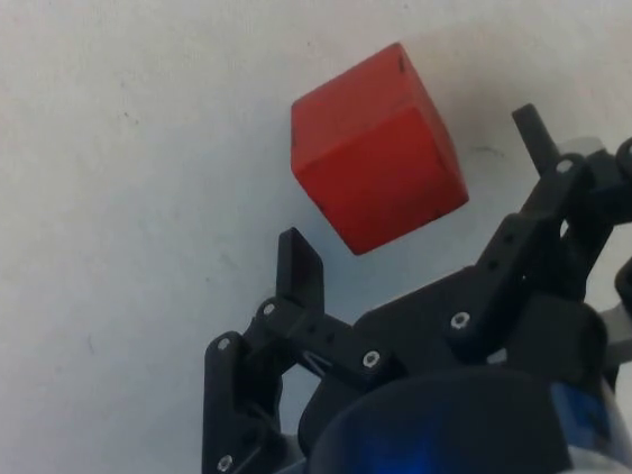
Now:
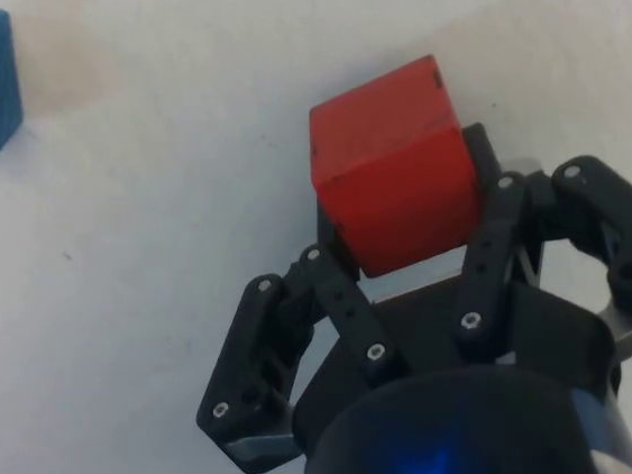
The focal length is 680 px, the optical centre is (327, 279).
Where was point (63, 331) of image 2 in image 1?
out of view
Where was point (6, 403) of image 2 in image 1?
out of view
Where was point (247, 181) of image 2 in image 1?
[117, 165]
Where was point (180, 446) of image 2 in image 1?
[104, 446]
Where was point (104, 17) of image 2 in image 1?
out of view
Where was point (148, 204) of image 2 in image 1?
[14, 197]
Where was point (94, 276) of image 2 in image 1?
out of view
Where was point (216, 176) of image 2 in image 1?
[81, 162]
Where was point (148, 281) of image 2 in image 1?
[32, 279]
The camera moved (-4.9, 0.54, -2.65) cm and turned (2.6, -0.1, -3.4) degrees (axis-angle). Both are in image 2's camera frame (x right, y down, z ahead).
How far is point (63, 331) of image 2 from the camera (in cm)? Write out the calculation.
Match in image 1: out of view, so can't triangulate
Depth ~ 38.8 cm
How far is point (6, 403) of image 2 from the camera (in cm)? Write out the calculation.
Match in image 1: out of view, so can't triangulate
Depth ~ 42.9 cm
